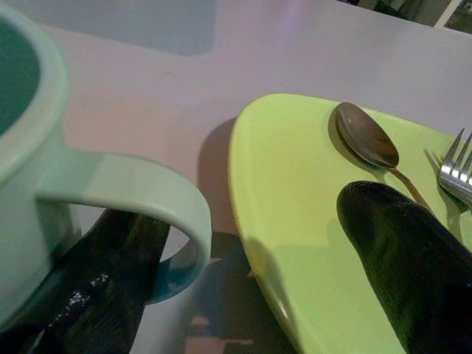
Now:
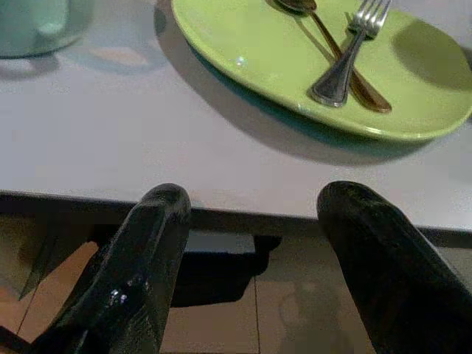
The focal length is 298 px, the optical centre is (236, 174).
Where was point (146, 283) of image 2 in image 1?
on the gripper
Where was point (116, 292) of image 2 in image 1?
on the gripper
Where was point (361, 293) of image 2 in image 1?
on the gripper
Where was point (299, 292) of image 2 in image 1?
out of view
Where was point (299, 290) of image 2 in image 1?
out of view
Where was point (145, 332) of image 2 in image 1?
on the gripper
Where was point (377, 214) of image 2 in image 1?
on the gripper
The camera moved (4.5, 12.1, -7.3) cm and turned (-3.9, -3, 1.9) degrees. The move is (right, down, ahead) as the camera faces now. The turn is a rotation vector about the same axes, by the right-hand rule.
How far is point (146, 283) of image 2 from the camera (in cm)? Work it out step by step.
Same point in image 1: it moves with the camera, so can't triangulate
Estimated depth ≈ 6.0 cm
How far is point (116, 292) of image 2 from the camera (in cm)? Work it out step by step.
Same point in image 1: it moves with the camera, so can't triangulate
Estimated depth ≈ 5.7 cm
